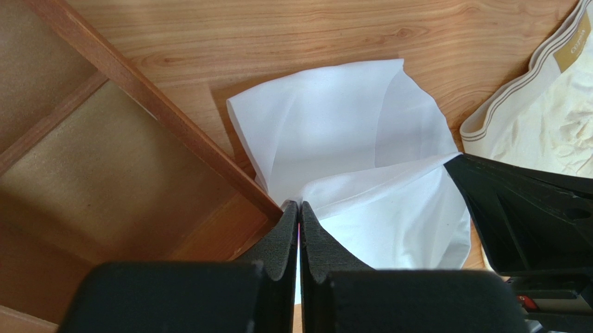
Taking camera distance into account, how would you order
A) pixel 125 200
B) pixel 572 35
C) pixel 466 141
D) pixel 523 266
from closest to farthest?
pixel 125 200, pixel 523 266, pixel 466 141, pixel 572 35

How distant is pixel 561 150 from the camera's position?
0.345 m

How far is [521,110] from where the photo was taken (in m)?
0.273

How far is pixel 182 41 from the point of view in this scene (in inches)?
5.55

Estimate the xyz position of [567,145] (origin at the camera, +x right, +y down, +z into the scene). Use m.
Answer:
(0.312, -0.028, 0.348)

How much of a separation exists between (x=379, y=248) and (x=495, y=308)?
0.228 meters

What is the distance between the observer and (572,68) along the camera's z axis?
0.293 meters

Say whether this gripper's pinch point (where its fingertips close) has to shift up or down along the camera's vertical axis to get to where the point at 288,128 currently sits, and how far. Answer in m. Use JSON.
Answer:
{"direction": "up", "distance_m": 0.044}

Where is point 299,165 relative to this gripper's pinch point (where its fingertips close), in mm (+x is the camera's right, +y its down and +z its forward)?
(0, -21, 42)

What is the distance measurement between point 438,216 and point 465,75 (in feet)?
0.387

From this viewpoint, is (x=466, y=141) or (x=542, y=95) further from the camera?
(x=542, y=95)

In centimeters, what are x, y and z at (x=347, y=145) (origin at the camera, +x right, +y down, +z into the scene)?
(3.2, -1.6, 20.3)

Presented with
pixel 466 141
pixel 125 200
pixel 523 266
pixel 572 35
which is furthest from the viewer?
pixel 572 35

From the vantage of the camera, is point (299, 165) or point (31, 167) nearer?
point (31, 167)

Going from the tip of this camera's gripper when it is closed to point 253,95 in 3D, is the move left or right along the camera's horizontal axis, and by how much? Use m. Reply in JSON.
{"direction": "left", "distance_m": 0.025}

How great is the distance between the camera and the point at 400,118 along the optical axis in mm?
216

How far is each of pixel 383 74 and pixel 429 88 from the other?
4.7cm

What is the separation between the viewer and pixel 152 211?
0.519 feet

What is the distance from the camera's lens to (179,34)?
0.139 metres

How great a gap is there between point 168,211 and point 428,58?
0.646ft

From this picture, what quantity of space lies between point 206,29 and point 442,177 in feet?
0.662

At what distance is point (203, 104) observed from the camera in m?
0.154

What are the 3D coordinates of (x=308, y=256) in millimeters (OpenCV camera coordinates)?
(2, 24, 82)

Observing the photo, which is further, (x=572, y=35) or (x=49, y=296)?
(x=572, y=35)

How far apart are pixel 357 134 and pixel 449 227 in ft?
0.458

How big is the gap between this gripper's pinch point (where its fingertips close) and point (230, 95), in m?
0.069

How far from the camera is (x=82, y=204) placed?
142mm
